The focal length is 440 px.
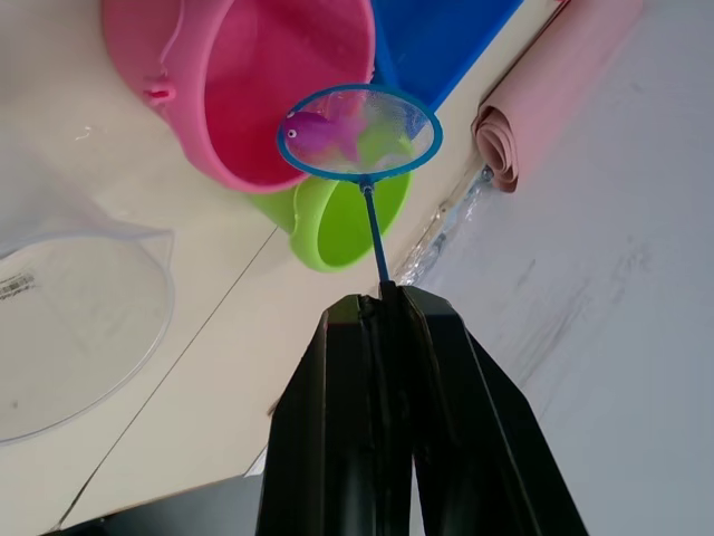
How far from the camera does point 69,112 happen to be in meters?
0.200

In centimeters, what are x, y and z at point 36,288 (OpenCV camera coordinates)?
(-16.4, 1.2, 22.1)

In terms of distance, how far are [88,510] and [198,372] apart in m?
0.148

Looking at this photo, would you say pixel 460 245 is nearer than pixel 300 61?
No

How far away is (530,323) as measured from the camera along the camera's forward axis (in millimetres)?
686

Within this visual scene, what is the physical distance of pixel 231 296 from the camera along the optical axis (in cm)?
37.5

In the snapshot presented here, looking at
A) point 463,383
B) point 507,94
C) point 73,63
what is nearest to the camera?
point 463,383

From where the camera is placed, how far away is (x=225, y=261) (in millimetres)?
347

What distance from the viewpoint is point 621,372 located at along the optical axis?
62.8 cm

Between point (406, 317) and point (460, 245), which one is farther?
point (460, 245)

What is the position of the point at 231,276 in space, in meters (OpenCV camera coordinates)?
(-0.104, 0.010, 0.362)

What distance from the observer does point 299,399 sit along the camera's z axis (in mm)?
64

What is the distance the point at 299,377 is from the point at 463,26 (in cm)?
36.7

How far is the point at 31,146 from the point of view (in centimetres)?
19.5

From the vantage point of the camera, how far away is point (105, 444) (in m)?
0.344

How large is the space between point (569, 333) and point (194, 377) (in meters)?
0.544

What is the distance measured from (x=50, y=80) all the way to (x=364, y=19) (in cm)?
14.0

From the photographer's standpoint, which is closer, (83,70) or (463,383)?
(463,383)

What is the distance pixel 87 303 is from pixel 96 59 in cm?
12.6

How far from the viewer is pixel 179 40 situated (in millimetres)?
159

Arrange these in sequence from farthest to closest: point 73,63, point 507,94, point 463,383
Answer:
point 507,94
point 73,63
point 463,383

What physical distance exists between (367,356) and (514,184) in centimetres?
69.0

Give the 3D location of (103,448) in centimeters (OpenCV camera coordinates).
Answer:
(-20.2, 14.6, 34.4)
